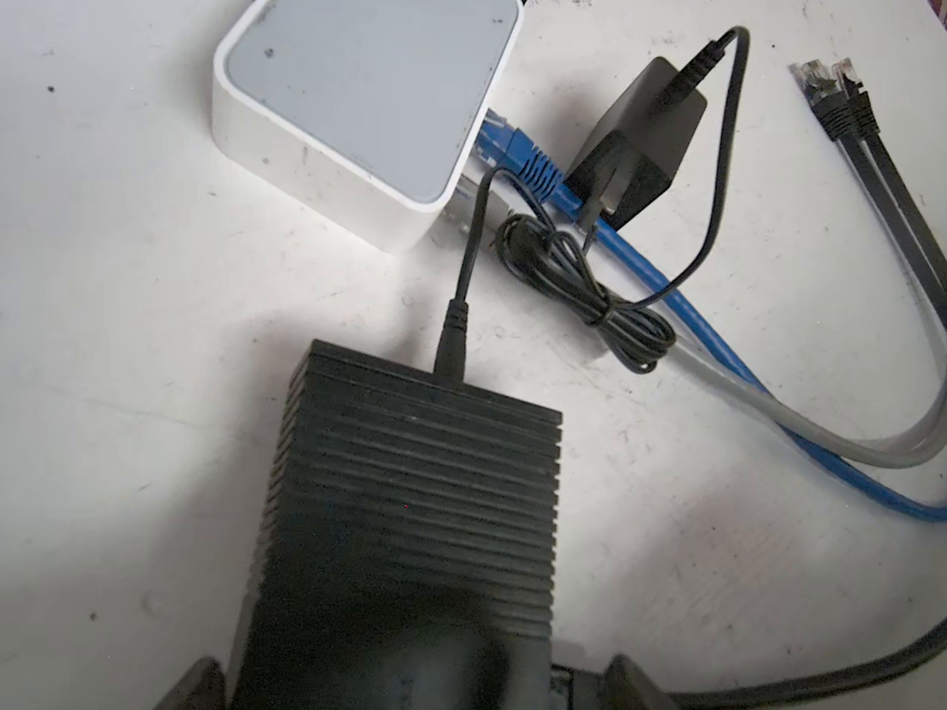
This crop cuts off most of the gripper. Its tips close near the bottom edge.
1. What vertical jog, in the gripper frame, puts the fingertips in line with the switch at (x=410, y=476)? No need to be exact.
Up 0.02 meters
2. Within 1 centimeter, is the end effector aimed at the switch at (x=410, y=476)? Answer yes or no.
No
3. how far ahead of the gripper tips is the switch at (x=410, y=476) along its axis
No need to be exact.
0.03 meters
